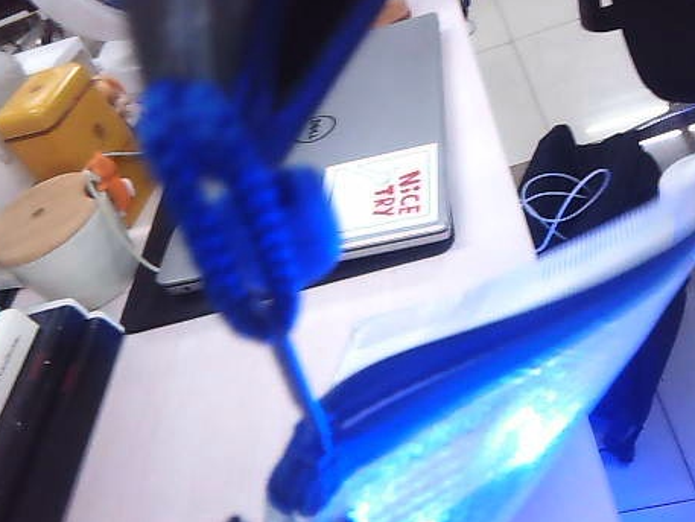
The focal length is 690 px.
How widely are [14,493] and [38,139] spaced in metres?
0.30

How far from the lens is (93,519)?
0.42m

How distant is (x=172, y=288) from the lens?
523 mm

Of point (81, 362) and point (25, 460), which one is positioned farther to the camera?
point (81, 362)

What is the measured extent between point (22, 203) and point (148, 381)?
0.20m

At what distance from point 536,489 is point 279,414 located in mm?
163

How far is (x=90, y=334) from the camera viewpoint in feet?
1.67

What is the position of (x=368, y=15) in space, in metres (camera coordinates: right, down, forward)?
(0.002, -0.025, 0.072)

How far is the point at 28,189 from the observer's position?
0.58m

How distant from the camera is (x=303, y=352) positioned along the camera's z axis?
0.46 metres

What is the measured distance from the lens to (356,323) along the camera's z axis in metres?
0.46

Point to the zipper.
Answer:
(469,337)

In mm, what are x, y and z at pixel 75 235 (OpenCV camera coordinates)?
(-205, -19, 526)

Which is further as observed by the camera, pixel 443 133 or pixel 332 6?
pixel 443 133

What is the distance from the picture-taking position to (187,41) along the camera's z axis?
0.06 metres

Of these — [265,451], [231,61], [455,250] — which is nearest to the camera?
[231,61]

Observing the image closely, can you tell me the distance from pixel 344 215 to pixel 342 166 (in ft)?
0.21

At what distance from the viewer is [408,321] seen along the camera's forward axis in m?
0.43
